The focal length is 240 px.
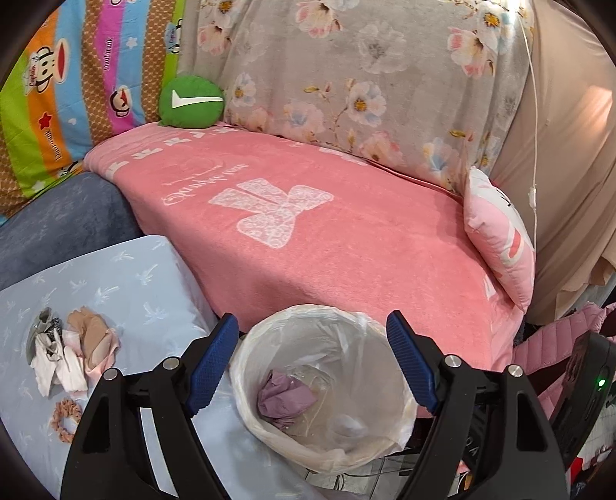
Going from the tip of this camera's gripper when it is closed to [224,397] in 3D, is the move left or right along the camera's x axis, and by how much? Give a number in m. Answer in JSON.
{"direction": "left", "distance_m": 0.111}

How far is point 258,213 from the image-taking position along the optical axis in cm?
47.8

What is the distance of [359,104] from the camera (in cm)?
73.9

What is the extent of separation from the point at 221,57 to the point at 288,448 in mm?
1357

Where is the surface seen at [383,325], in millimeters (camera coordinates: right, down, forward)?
(109, 115, 344)

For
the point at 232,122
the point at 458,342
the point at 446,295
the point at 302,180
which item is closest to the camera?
the point at 458,342

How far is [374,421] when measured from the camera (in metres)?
0.318

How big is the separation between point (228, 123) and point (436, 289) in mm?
1174

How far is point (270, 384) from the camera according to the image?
0.386m

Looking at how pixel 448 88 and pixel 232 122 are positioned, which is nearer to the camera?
pixel 448 88

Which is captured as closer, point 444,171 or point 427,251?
point 427,251

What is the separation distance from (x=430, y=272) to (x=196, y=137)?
37.00 inches

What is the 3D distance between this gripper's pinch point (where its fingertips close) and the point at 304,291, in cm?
24.8

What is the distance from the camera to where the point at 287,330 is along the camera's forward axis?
35.3 centimetres

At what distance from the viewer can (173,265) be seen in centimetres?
39.0

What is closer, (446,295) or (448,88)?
(446,295)

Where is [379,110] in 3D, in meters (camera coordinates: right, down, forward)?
(0.240, -0.510, 0.724)

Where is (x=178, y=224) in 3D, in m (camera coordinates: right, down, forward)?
(-0.282, -0.057, 0.438)

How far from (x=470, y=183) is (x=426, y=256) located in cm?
35.4

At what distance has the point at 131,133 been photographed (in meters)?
0.726

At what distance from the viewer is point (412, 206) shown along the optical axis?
2.124 feet

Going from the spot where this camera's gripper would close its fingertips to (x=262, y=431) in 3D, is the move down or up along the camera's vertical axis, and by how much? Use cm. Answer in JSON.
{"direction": "down", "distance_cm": 16.7}

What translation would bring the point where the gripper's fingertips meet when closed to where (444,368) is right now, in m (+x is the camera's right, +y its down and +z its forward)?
(0.047, 0.007, -0.063)

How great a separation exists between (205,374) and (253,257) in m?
0.331

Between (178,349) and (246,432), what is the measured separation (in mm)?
148

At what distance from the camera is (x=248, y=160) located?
27.30 inches

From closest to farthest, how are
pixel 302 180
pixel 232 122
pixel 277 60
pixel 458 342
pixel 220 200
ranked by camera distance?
pixel 458 342
pixel 220 200
pixel 302 180
pixel 277 60
pixel 232 122
